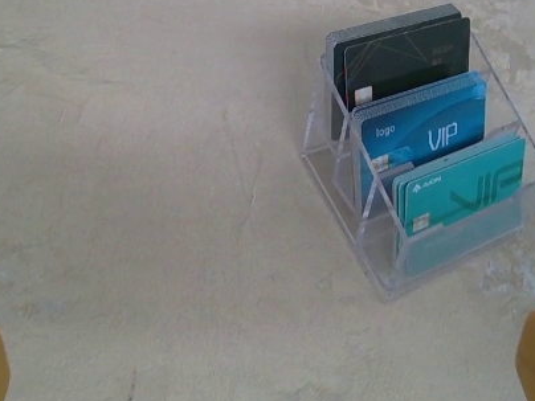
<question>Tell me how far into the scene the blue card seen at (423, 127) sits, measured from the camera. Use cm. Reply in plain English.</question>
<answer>The camera is separated from the blue card seen at (423, 127) by 26.9 centimeters.</answer>
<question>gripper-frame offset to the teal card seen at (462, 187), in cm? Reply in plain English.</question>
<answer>The fingertips will meet the teal card seen at (462, 187) after a gripper-frame move of 10.8 centimeters to the right, 6.3 centimeters down and 16.5 centimeters forward.</answer>
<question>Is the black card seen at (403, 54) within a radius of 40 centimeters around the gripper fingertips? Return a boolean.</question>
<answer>True</answer>
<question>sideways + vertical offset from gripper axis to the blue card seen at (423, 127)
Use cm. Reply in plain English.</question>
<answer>The sideways and vertical offset from the gripper's axis to the blue card seen at (423, 127) is 8.7 centimeters to the right and 3.5 centimeters down.</answer>
